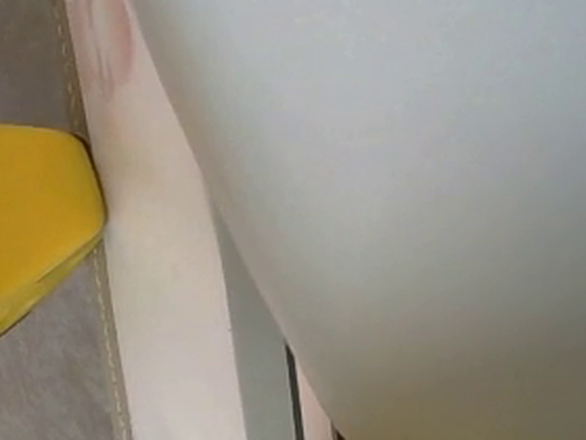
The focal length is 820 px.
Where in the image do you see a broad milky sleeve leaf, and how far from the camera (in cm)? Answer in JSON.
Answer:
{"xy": [547, 162], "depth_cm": 5.7}

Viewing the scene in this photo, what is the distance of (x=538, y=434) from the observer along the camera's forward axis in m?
0.065

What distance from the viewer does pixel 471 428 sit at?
7.1 centimetres

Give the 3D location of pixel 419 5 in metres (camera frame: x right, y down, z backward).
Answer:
(0.010, -0.016, -0.062)

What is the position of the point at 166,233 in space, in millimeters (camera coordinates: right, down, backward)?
(-18, 2, -118)

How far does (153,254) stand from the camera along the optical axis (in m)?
0.123

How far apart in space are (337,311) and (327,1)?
30mm

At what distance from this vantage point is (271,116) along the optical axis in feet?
0.263

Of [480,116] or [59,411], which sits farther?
[59,411]

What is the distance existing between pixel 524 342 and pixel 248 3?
0.132ft

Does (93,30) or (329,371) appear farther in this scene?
(93,30)

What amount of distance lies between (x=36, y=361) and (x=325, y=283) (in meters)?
0.159

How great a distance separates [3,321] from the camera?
13.1 cm

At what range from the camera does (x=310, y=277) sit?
0.273 feet

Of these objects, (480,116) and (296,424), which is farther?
(296,424)

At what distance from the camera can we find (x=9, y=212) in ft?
0.369

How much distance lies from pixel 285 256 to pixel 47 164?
4.9 cm

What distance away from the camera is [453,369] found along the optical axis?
2.77 inches
